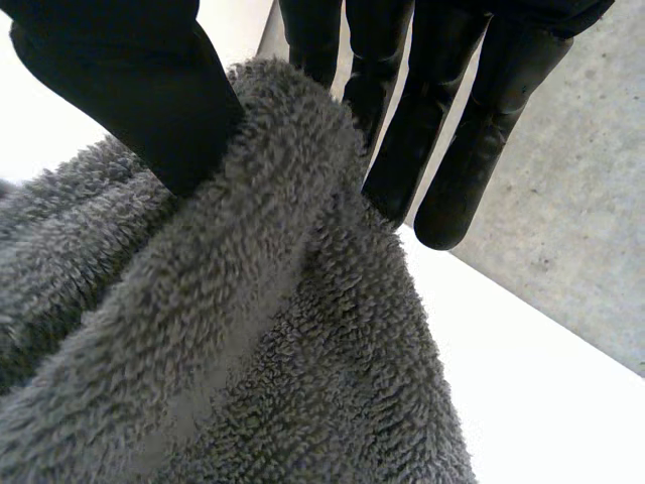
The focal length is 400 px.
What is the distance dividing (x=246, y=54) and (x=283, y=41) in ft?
0.309

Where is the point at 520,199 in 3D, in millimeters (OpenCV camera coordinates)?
(342, -67, 670)

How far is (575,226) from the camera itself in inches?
24.68

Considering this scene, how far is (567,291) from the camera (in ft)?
2.109

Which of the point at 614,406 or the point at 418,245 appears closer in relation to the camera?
the point at 614,406

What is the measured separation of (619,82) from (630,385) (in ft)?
1.443

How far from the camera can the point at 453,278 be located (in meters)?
0.628

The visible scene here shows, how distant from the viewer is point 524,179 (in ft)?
2.175

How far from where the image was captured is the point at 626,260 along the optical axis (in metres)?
0.593

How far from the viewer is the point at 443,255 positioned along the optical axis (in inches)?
28.32

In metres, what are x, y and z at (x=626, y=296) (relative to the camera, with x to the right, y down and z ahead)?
(0.468, 0.089, 0.598)

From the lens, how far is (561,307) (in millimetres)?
650

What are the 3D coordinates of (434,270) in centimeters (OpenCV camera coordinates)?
(18.3, 5.0, 62.6)

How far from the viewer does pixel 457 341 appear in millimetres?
461

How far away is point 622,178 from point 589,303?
197mm

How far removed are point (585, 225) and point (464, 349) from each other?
33.5cm

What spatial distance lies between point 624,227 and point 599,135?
0.144 meters

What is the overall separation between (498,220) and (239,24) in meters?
0.699

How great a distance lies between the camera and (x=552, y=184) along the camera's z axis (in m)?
0.640
